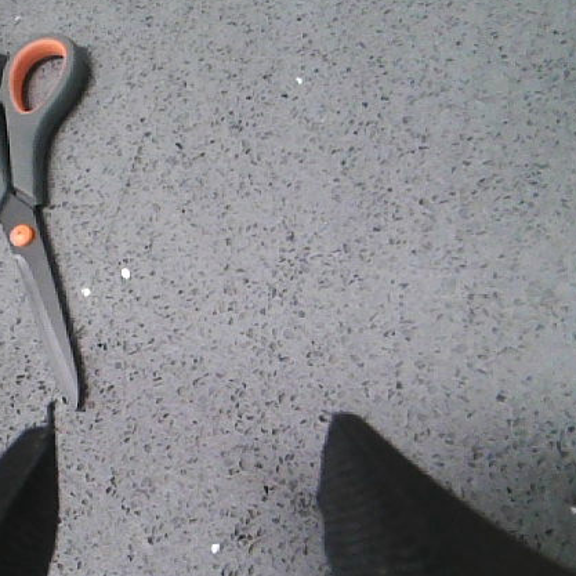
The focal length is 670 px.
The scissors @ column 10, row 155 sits 22.8 cm from the gripper's fingertips.
